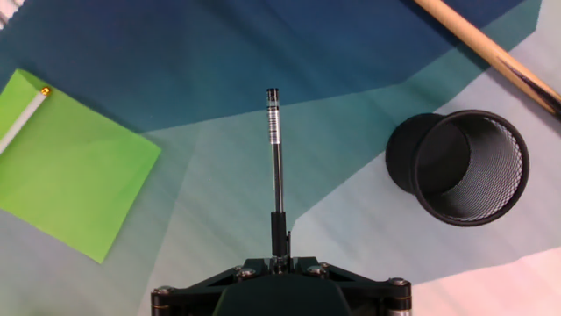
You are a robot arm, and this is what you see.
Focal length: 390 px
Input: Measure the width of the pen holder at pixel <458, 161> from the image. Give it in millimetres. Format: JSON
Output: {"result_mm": 118}
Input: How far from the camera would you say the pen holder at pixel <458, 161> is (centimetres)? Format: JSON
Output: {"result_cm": 39.6}
